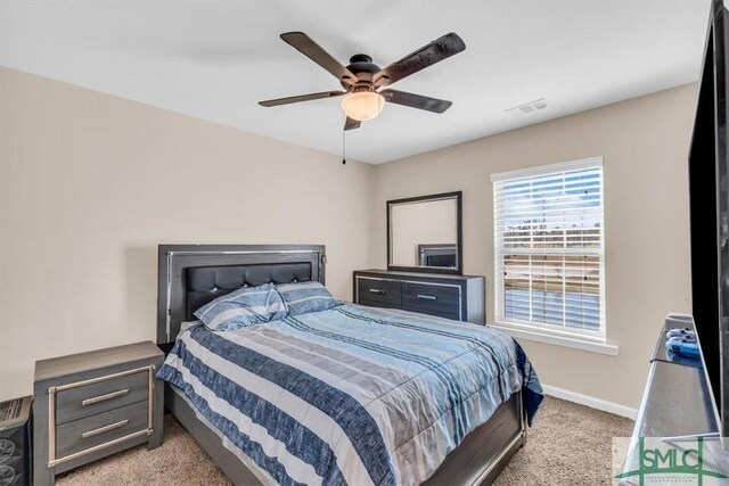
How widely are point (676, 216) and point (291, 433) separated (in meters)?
3.00

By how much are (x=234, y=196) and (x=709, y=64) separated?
10.6ft

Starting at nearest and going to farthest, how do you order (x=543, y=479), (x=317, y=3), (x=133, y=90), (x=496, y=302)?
(x=317, y=3) → (x=543, y=479) → (x=133, y=90) → (x=496, y=302)

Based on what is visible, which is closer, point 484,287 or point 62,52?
point 62,52

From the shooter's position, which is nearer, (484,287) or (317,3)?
(317,3)

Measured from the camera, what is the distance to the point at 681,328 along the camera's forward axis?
1.89 m

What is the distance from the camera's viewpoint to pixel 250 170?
341 centimetres

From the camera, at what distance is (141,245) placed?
2.71 meters

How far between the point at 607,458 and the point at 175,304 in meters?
3.34

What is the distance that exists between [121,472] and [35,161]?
211 cm

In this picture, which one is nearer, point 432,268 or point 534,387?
point 534,387

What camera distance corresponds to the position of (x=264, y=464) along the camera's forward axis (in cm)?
155

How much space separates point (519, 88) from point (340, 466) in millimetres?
2643

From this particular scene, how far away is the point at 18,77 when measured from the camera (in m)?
2.21

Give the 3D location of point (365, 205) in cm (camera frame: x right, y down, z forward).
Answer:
(1, -52, 468)

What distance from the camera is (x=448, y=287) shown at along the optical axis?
3.46 m

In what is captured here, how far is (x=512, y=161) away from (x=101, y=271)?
370 cm

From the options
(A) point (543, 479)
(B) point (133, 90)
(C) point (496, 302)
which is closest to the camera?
(A) point (543, 479)

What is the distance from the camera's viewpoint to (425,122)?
3.18 meters

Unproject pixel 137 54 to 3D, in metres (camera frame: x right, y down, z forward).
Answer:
(-1.38, -1.15, 2.04)

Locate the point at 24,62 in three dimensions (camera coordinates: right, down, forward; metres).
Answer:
(-2.14, -1.14, 2.12)

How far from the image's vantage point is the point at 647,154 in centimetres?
262

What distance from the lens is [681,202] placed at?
8.11ft
